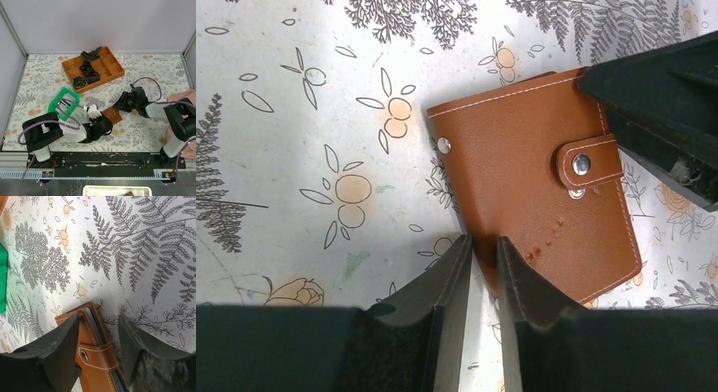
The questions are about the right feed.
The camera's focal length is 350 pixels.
* **the wallet at (523, 196) depth value:** 148 mm
* **camera depth of the point at (347, 45):** 135 mm
* **lens-to-point at (660, 165) distance:** 168 mm
* **distance between the wallet at (523, 196) and the point at (660, 165):** 78 mm
* **distance camera to the point at (526, 23):** 174 mm
* **lens-to-point at (253, 33) distance:** 122 mm
* **the point at (459, 244) depth from viewpoint:** 133 mm
